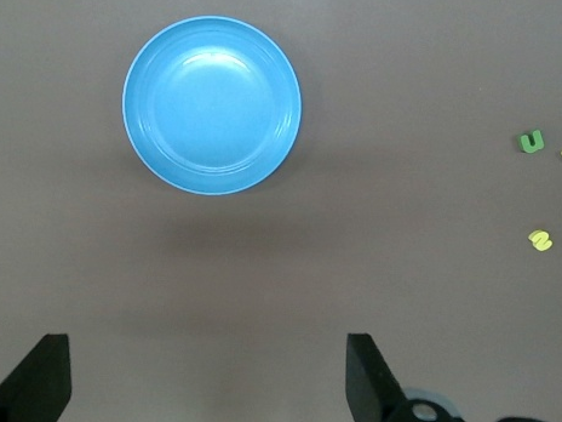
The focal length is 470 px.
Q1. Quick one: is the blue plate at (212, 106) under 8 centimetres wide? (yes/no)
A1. no

